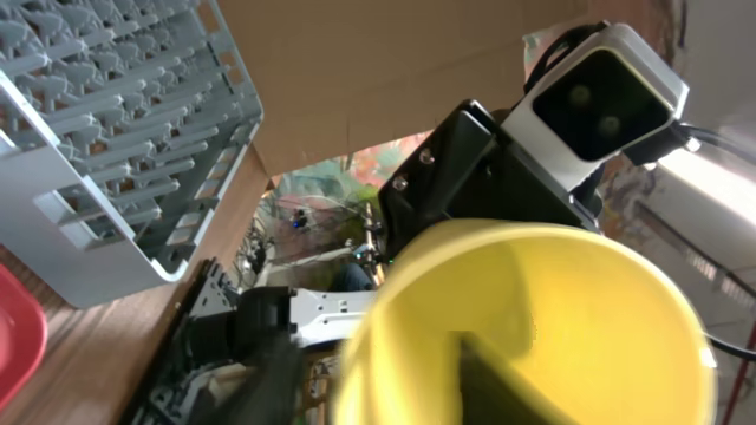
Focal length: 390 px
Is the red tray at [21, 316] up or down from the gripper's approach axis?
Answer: Shift down.
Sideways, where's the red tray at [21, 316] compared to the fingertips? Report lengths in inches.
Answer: Roughly 11.7 inches left.
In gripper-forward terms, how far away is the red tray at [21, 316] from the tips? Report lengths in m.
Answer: 0.175 meters from the fingertips.
